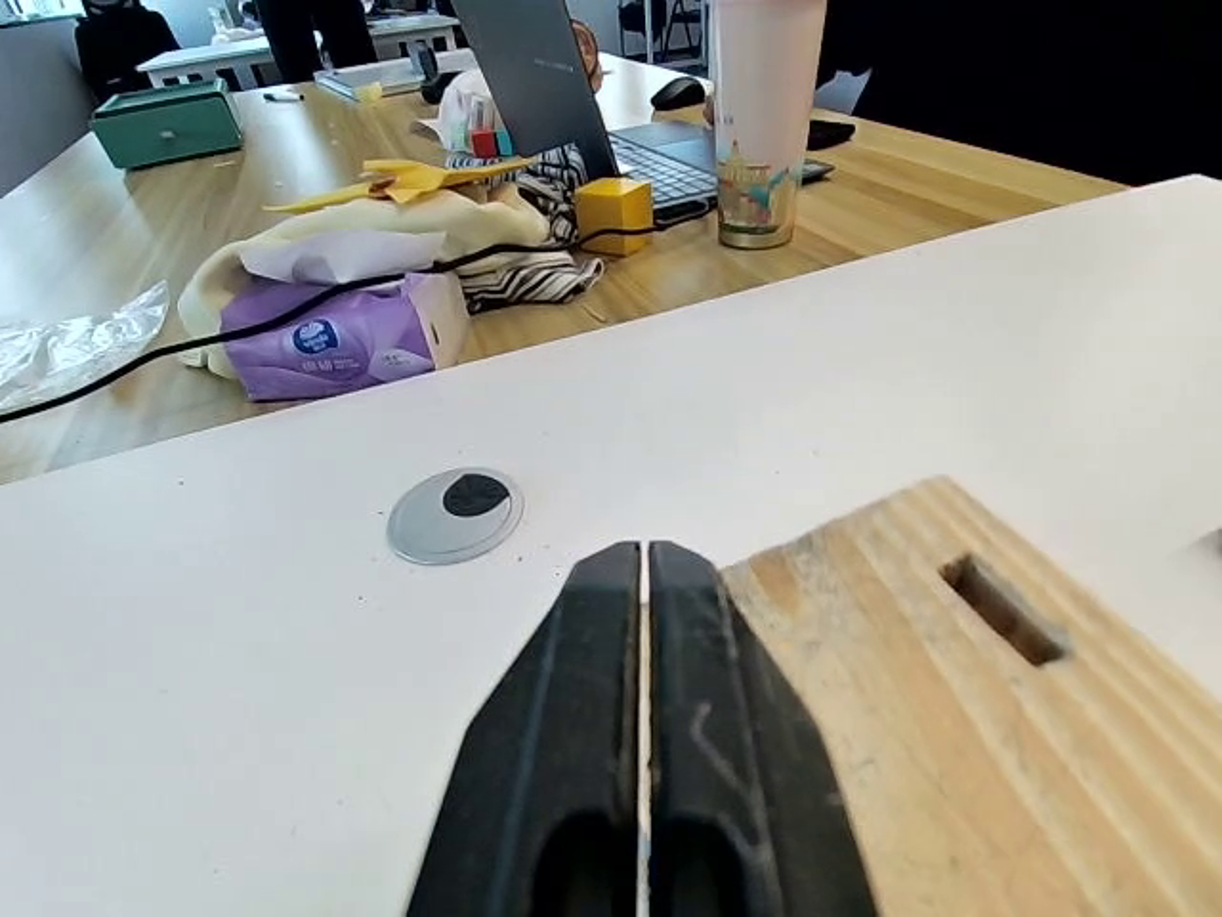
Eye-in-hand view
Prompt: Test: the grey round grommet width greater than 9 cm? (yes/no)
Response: No

